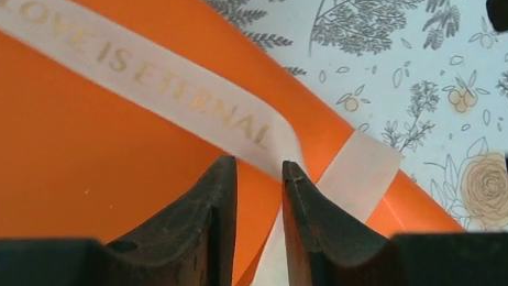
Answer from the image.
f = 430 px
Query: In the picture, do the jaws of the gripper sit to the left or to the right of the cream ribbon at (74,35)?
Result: right
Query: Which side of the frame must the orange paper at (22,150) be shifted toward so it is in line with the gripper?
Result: right
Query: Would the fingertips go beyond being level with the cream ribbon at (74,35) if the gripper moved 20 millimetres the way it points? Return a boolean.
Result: false
